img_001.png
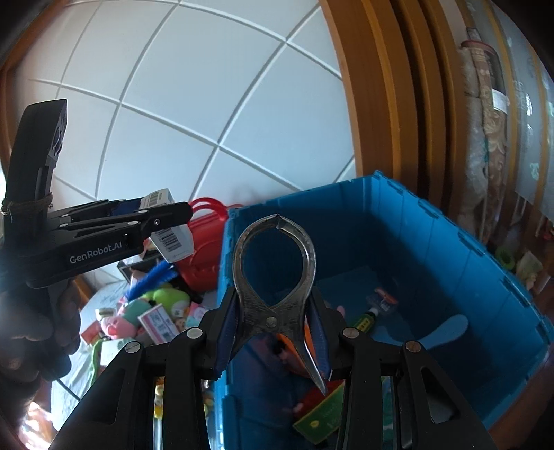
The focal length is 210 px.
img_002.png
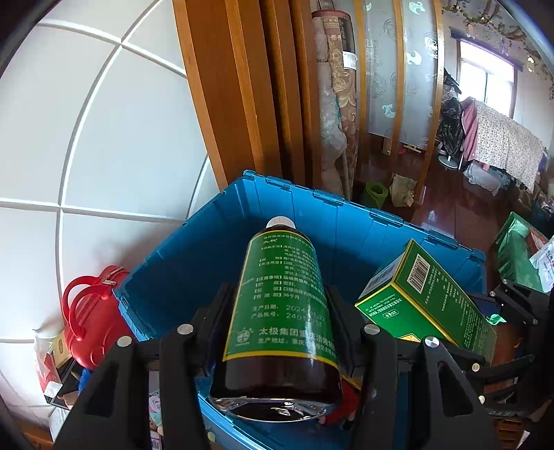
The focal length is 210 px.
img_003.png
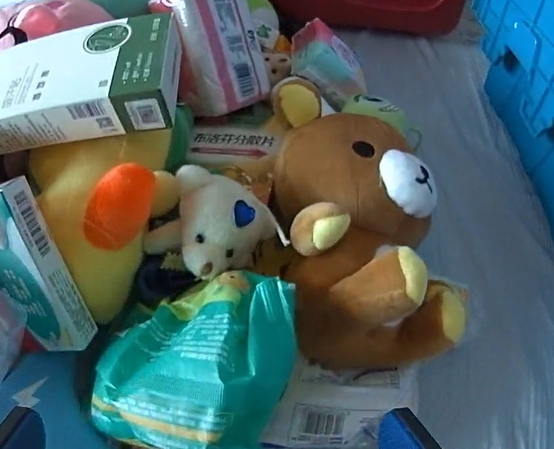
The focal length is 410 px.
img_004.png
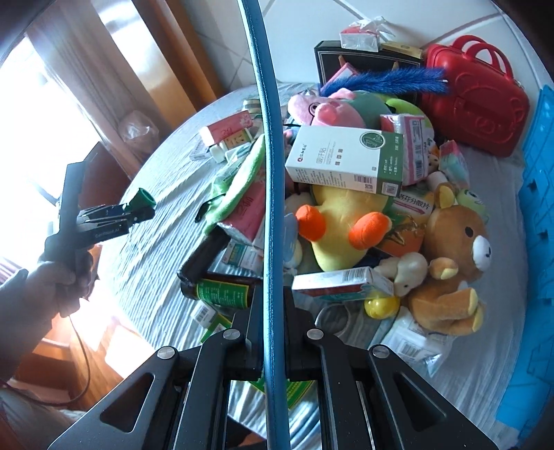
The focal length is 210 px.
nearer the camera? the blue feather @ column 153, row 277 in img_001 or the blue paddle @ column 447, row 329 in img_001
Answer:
The closer one is the blue paddle.
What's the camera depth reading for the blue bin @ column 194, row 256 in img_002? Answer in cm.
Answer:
About 44.1 centimeters.
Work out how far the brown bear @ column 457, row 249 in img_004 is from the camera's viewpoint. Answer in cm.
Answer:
19.0 centimeters from the camera.
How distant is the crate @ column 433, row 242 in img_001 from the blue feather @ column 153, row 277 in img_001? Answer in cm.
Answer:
Just about 80.4 centimeters.
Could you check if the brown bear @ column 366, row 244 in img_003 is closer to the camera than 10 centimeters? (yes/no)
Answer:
No
